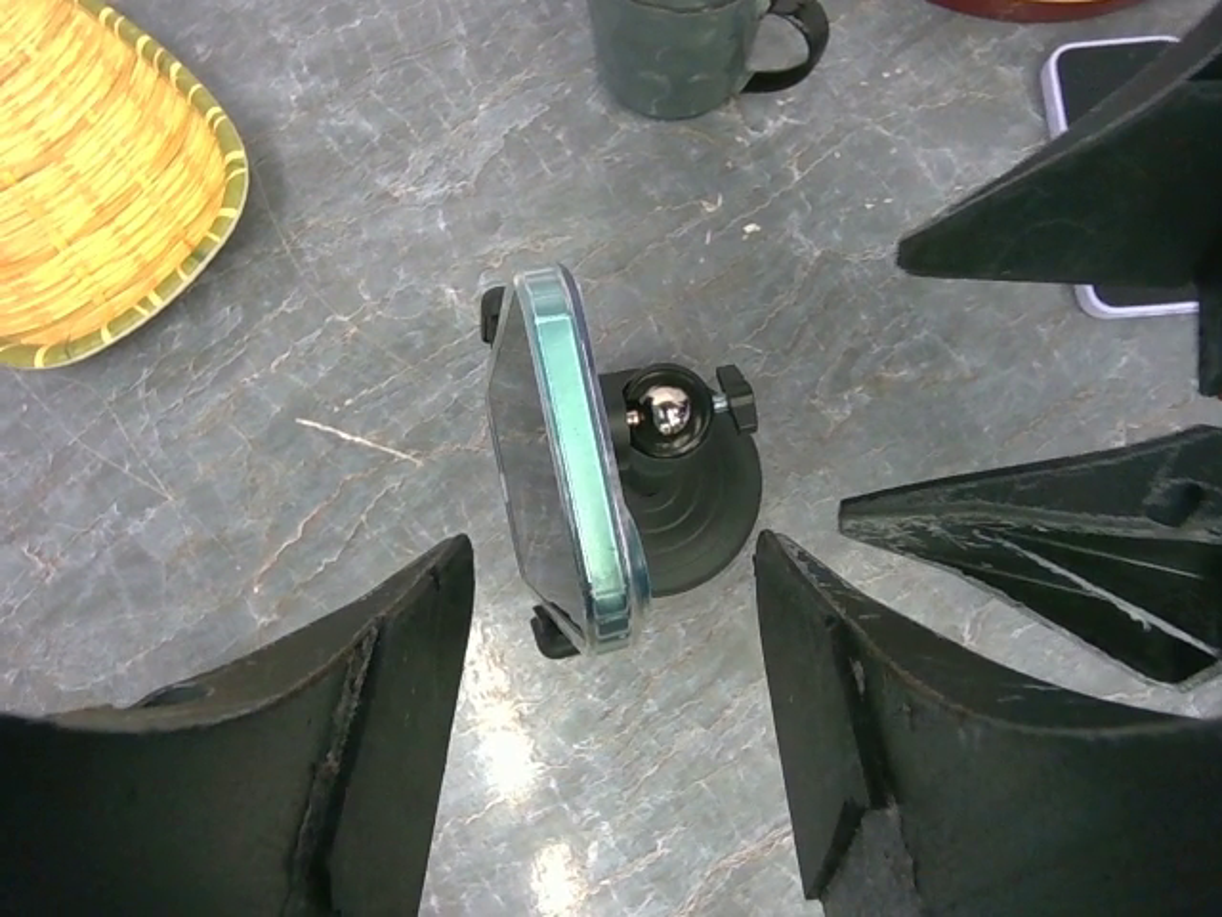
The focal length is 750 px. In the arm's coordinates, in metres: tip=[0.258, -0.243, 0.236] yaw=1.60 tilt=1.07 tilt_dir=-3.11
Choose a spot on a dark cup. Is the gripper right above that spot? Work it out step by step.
Dark cup: at (673, 56)
Spot straight below the gripper: (613, 554)
Offset right in the image ≈ 0.026 m
Offset up in the image ≈ 0.239 m
Image right, in the arm's axes = (cos(yaw), sin(yaw)) = (cos(1.60), sin(1.60)) = (-0.029, 1.000)
Image up, in the arm's axes = (-sin(yaw), cos(yaw)) = (-1.000, -0.029)
Move = offset right × image right + offset up × image up = 0.026 × (-0.029, 1.000) + 0.239 × (-1.000, -0.029) = (-0.240, 0.019) m
New position = tip + move = (0.258, -0.243) + (-0.240, 0.019) = (0.018, -0.224) m
Length of the move = √((-0.240)² + 0.019²) = 0.241 m
Lined up (within 0.02 m)? 0.241 ≥ 0.02, so no
